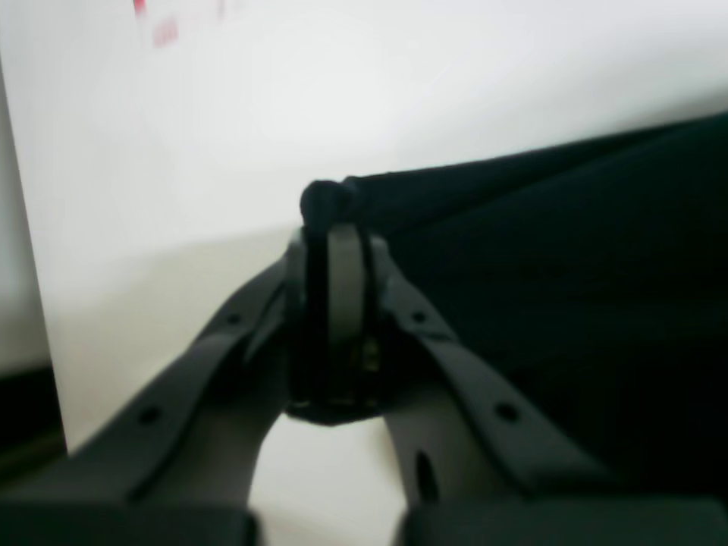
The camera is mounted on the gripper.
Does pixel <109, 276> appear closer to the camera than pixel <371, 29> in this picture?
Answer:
no
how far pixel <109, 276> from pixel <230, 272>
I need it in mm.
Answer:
103 millimeters
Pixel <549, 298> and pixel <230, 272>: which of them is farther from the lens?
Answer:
pixel <230, 272>
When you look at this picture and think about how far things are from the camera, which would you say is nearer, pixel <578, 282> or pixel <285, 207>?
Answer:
pixel <578, 282>
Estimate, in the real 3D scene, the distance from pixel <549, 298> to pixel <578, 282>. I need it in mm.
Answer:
13 millimeters
